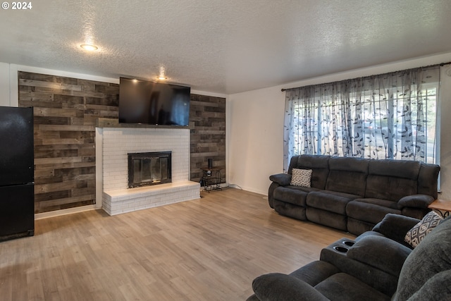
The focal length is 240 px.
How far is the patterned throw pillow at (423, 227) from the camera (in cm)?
183.8
